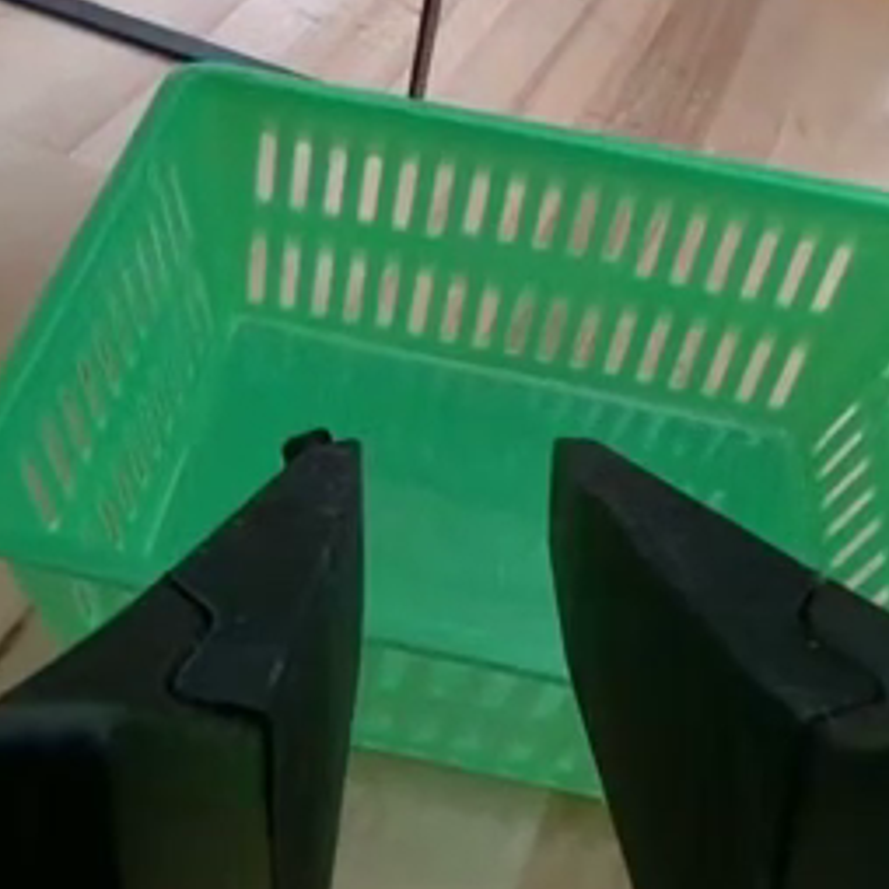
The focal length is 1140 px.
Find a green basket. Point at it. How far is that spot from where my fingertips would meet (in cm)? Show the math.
Where the fingertips would meet: pixel (464, 499), depth ≈ 11.0 cm
Green basket: pixel (526, 393), depth ≈ 24.8 cm
Ahead = object depth - fingertip depth = 24.8 - 11.0 = 13.8 cm
Right of the fingertips ≈ 2.6 cm
Down from the fingertips ≈ 0.1 cm
Total distance = √(ahead² + right² + down²) = √(13.8² + 2.6² + 0.1²) = 14.0 cm
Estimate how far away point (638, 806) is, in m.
0.082
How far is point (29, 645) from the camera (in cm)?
19.5
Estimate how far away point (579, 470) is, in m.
0.097
